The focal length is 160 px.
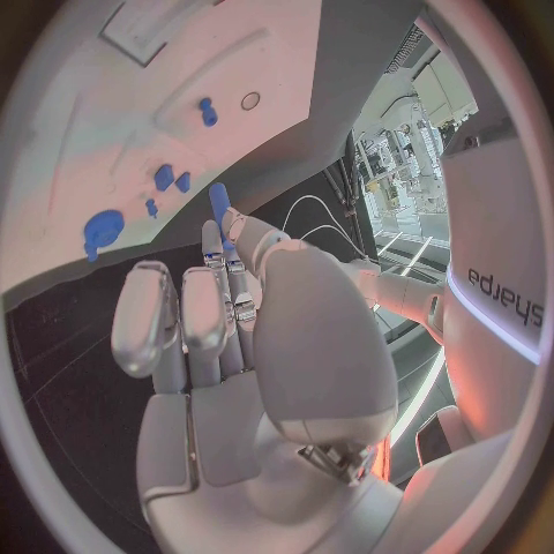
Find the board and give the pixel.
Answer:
(139, 115)

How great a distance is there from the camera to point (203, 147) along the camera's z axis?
157mm

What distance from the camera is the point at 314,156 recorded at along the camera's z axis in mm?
391

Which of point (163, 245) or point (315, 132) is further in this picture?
point (163, 245)

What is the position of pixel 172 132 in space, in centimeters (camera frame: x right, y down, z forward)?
(-9.8, -11.4, 11.0)

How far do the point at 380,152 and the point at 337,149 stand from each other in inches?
119.47

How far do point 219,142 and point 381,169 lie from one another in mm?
3378

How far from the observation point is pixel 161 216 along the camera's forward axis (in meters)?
0.246

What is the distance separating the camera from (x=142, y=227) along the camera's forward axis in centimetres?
23.1

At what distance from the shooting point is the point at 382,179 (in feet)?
6.868

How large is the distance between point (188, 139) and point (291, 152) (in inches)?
9.67

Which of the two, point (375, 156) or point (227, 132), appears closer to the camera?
point (227, 132)

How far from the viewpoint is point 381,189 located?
216.6 cm

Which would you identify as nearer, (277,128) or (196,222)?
(277,128)

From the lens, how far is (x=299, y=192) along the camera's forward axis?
0.625 m

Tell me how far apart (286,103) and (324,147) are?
25.8 centimetres

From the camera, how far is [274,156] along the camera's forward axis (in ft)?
0.947

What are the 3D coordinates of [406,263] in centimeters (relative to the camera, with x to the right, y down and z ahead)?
(346.9, -25.9, 309.5)
